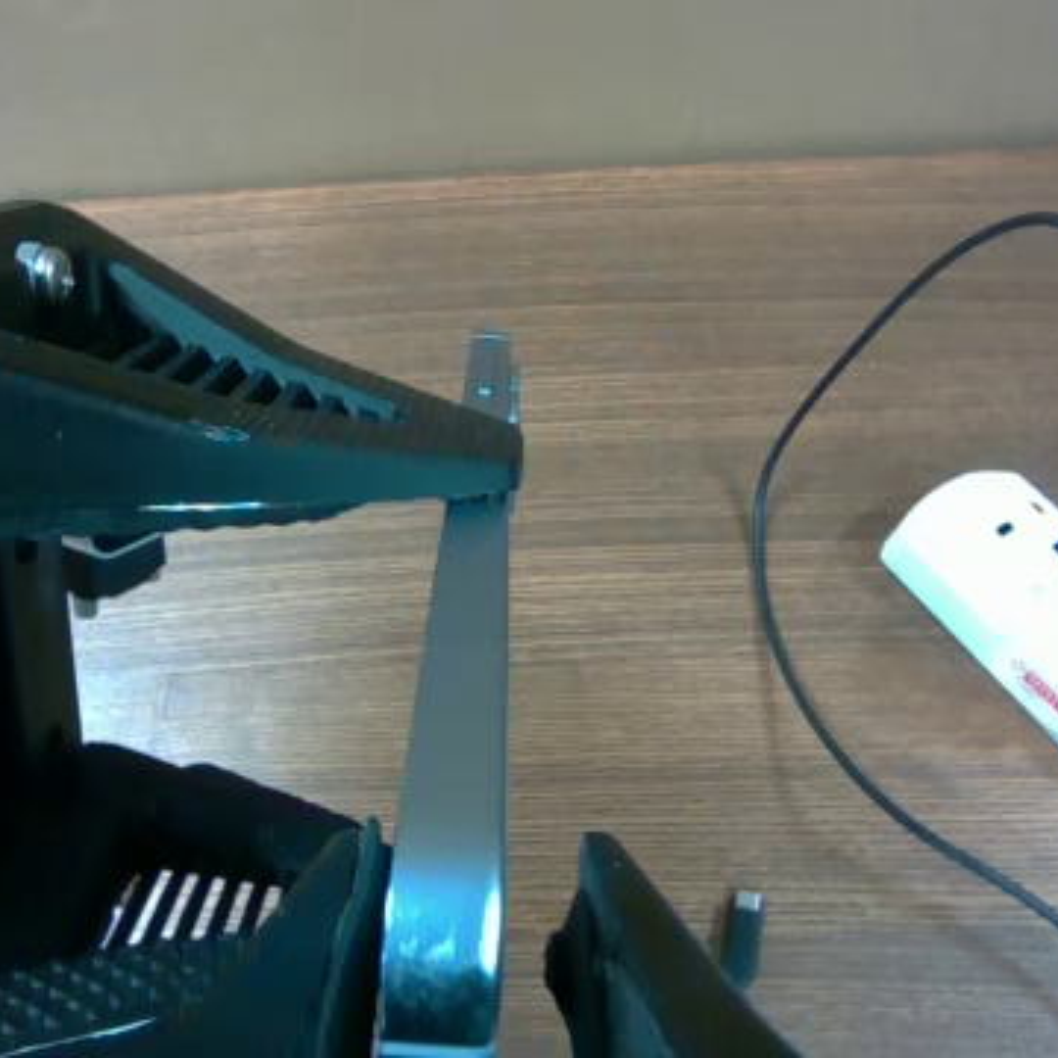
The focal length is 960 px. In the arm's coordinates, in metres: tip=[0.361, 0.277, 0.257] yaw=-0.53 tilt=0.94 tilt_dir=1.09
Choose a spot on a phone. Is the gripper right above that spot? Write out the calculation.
Phone: pixel (462, 677)
Spot straight below the gripper: (473, 876)
Offset right in the image: about -0.001 m
Offset up in the image: about 0.018 m
Image right, in the arm's axes = (cos(yaw), sin(yaw)) = (cos(-0.53), sin(-0.53)) = (0.863, -0.506)
Image up, in the arm's axes = (-sin(yaw), cos(yaw)) = (0.506, 0.863)
Move = offset right * image right + offset up * image up = -0.001 * (0.863, -0.506) + 0.018 * (0.506, 0.863) = (0.008, 0.016) m
Goal = tip + move = (0.361, 0.277) + (0.008, 0.016) = (0.369, 0.293) m
Distance to move = sqrt(0.008^2 + 0.016^2) = 0.018 m
Lined up (within 0.02 m)? 0.018 < 0.02, so yes
